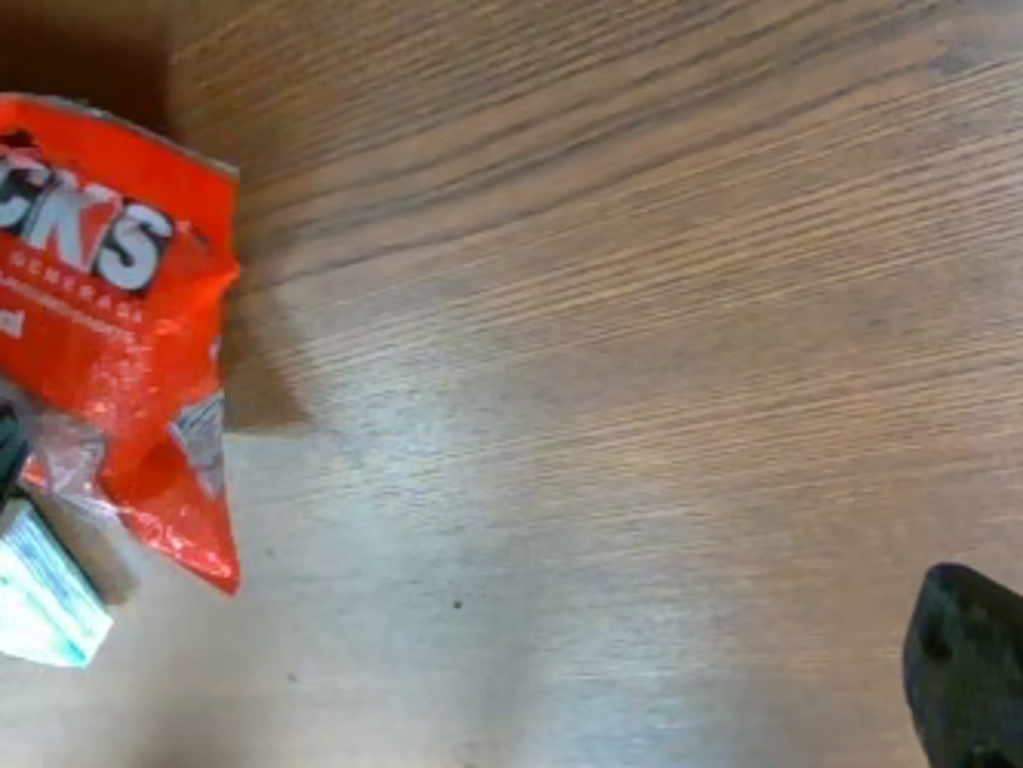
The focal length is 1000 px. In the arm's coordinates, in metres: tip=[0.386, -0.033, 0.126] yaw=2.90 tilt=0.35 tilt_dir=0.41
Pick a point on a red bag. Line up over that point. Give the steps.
Red bag: pixel (62, 259)
Where the gripper would land: (619, 40)
Gap right in the picture ≈ -0.116 m
Gap up in the picture ≈ -0.054 m
Picture right, in the arm's axes = (cos(yaw), sin(yaw)) = (cos(2.90), sin(2.90)) = (-0.971, 0.239)
Picture up, in the arm's axes = (-sin(yaw), cos(yaw)) = (-0.239, -0.971)
Move = gap right × picture right + gap up × picture up = -0.116 × (-0.971, 0.239) + (-0.054) × (-0.239, -0.971) = (0.126, 0.025) m
Goal = tip + move = (0.386, -0.033) + (0.126, 0.025) = (0.512, -0.008) m
Distance to move = √(0.126² + 0.025²) = 0.128 m
Lined up before moving (within 0.02 m)? 0.128 ≥ 0.02, so no
